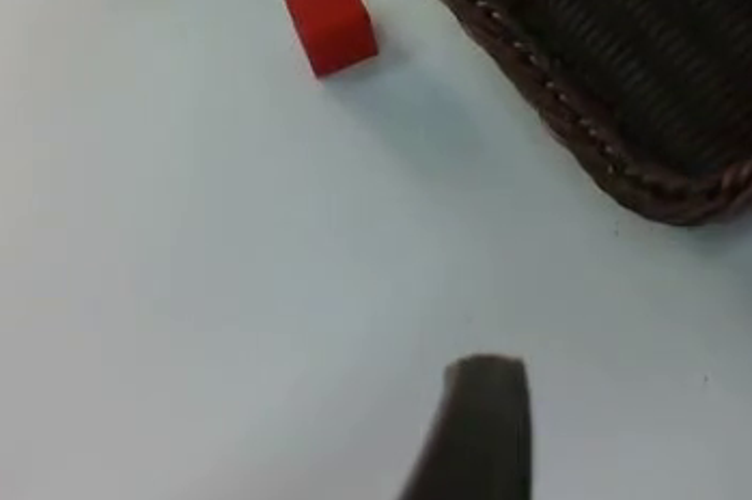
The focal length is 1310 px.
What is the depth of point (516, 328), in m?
0.48
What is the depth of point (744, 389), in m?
0.46
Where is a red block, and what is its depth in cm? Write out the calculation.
Pixel: (328, 14)
Endpoints: (300, 36), (364, 9)
Span in pixels = sqrt((364 - 300)**2 + (36 - 9)**2) = 69 px
Actual span ~ 2.8 cm
Depth = focal length * actual span / span in pixels = 1310 * 2.8 / 69 = 53.2 cm
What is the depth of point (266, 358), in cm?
48.6
